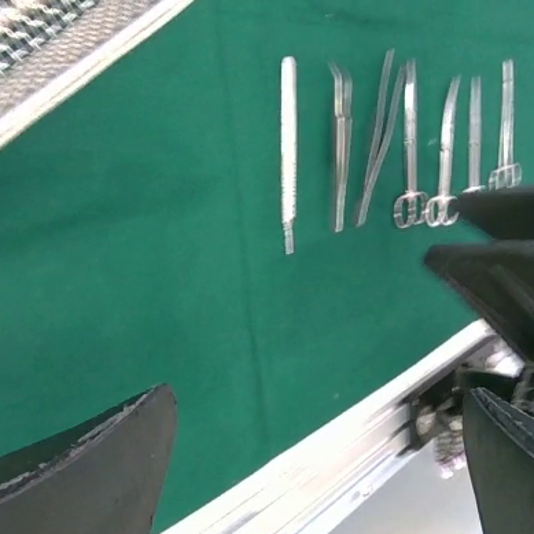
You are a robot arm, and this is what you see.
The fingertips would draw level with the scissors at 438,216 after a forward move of 35 centimetres.
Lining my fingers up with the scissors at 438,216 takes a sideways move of 10 centimetres right.
